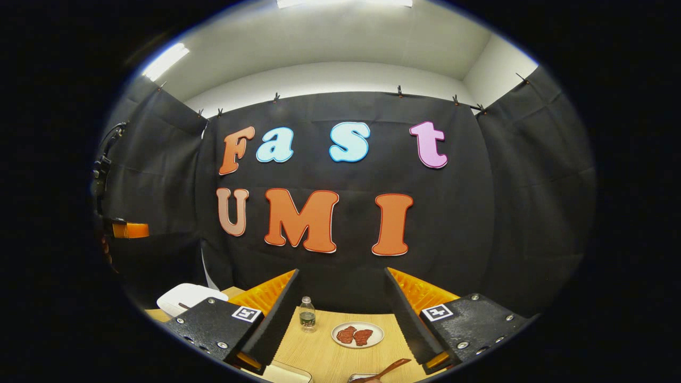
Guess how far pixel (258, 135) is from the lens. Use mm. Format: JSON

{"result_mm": 792}

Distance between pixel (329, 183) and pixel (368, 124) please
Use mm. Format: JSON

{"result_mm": 373}

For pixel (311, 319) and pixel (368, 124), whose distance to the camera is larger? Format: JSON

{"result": "pixel (368, 124)"}

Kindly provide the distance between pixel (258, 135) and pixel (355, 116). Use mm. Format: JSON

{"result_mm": 523}

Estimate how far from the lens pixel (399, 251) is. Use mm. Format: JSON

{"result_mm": 651}

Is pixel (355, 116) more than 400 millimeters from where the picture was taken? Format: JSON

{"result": true}

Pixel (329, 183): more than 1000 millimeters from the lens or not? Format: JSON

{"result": false}

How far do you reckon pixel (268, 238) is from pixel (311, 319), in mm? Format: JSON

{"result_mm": 463}

